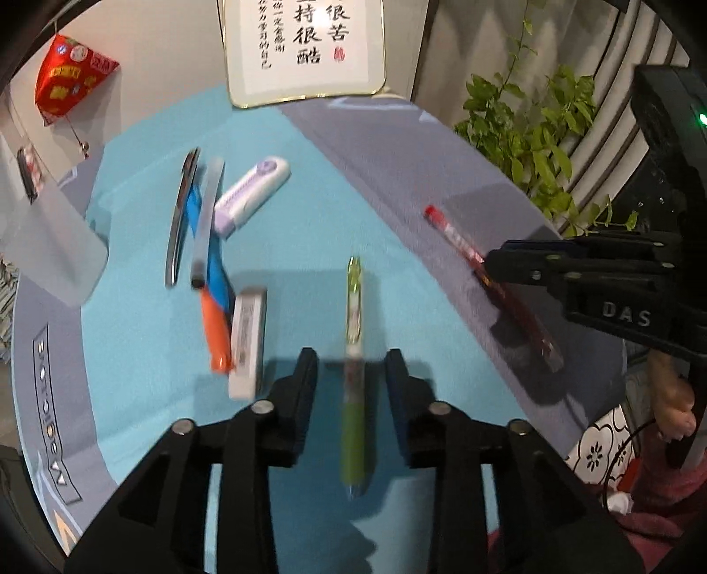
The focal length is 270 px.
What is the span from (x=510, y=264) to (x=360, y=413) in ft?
0.36

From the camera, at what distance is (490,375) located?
0.14 metres

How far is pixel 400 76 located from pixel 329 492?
92.8 cm

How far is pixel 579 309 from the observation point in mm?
75

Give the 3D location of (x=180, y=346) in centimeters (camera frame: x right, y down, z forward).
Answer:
(-10.4, 3.5, 13.5)

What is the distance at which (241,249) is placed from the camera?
167mm

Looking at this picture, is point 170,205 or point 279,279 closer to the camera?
point 279,279

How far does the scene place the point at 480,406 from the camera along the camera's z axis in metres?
0.13

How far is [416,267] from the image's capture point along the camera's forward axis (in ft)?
0.55

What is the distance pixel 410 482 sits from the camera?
4.34 inches

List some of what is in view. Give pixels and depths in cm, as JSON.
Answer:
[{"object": "green pen", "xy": [354, 352], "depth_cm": 13.5}, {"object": "orange-and-blue marker", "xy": [212, 291], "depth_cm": 13.1}, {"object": "white eraser", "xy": [247, 339], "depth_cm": 13.1}, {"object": "purple-and-white correction tape", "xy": [252, 193], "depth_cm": 17.1}, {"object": "teal mat", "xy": [300, 213], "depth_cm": 18.3}, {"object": "silver pen", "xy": [177, 219], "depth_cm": 16.3}]

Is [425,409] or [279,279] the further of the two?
[279,279]

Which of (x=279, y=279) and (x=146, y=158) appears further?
(x=146, y=158)

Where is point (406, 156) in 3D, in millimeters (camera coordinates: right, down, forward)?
(46, -119, 220)

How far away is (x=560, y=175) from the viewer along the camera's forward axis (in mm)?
461

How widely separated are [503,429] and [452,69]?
922 millimetres

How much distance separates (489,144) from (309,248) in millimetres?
459

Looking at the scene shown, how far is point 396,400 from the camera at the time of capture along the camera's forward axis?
8.9cm
